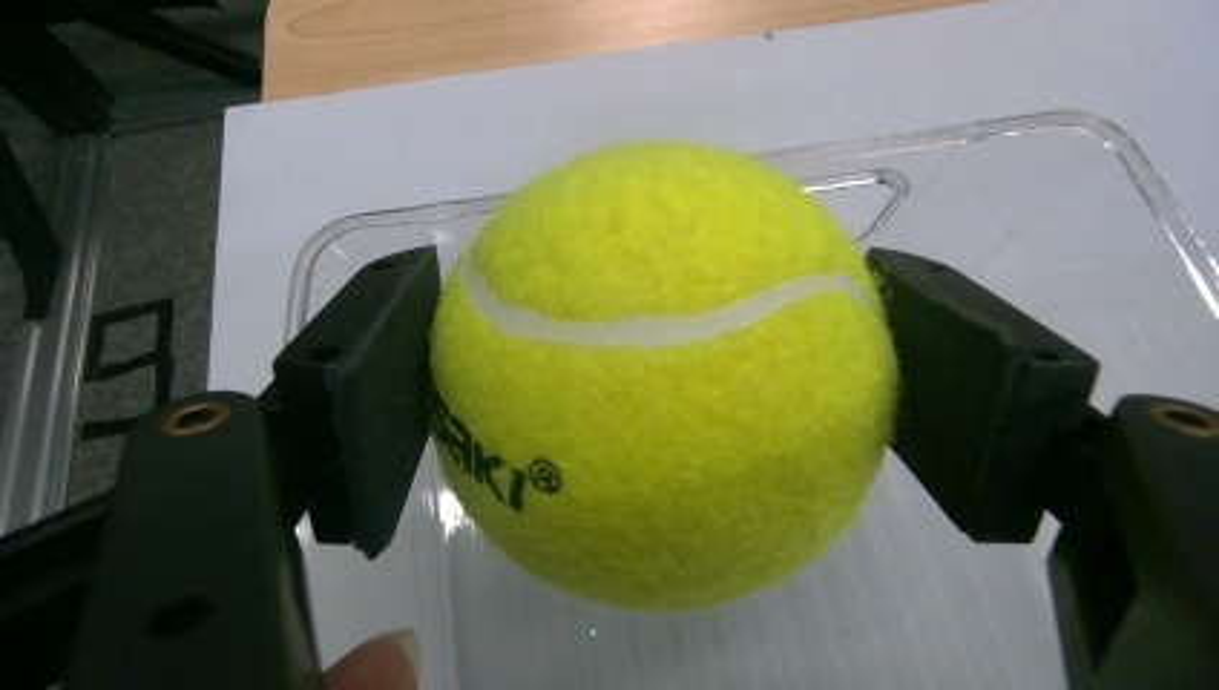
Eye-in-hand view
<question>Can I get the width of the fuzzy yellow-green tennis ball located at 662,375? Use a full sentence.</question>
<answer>Edge to edge, the fuzzy yellow-green tennis ball located at 662,375 spans 3 in.</answer>
